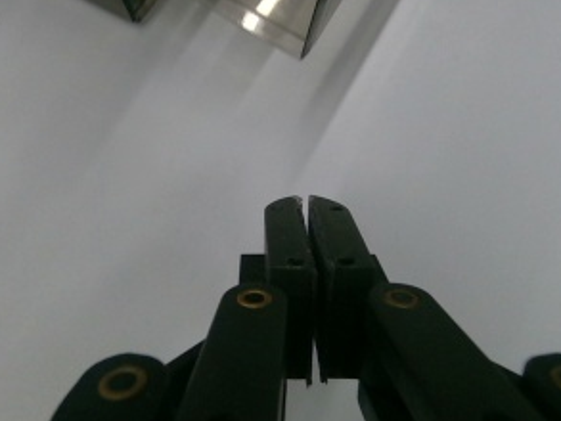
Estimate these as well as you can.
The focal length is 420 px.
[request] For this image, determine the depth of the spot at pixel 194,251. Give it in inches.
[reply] 6.1in
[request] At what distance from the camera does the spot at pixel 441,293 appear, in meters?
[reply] 0.152m
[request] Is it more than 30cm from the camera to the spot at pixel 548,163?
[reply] Nope
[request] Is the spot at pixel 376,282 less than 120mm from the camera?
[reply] Yep
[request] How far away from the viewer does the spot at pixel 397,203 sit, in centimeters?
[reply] 15.9cm
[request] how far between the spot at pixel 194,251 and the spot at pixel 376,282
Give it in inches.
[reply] 3.5in
